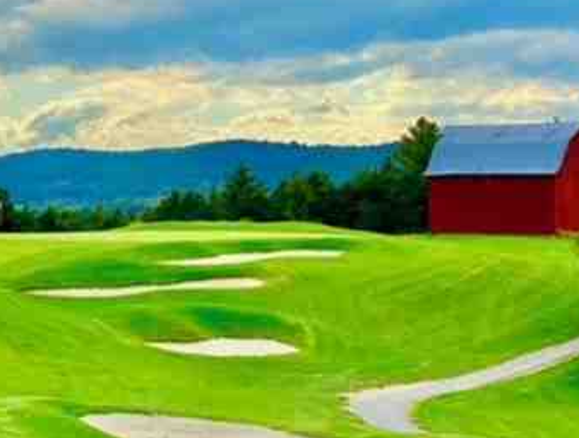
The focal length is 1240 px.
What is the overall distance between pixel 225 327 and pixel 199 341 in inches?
67.7

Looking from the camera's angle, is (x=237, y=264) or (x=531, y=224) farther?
(x=531, y=224)

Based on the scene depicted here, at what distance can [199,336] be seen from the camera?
3910 cm

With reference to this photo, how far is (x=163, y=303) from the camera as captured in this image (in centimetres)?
4179

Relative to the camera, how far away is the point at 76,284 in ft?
149

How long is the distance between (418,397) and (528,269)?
20148 mm

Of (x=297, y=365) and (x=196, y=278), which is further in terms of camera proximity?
(x=196, y=278)

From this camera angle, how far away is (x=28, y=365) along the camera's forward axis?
31.9 meters

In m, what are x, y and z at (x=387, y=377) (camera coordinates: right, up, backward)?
(2.86, -4.63, -36.68)

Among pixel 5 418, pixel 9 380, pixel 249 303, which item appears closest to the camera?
pixel 5 418

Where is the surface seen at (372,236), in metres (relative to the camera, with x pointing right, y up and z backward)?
(4.07, -0.89, -61.71)

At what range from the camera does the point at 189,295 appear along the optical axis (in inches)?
1721

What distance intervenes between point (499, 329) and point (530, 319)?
5.52ft

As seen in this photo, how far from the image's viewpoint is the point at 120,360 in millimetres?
34458

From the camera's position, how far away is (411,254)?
54583 mm

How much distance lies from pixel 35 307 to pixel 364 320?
1155 cm

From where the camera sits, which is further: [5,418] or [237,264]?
[237,264]

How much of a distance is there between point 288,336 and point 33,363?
1037 centimetres

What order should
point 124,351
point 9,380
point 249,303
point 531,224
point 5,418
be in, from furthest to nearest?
1. point 531,224
2. point 249,303
3. point 124,351
4. point 9,380
5. point 5,418

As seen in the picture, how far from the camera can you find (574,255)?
58829 millimetres

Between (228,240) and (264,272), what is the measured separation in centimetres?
826

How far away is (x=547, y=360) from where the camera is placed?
130 feet

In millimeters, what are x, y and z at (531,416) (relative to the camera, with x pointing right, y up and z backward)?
(6128, -5024, -32195)
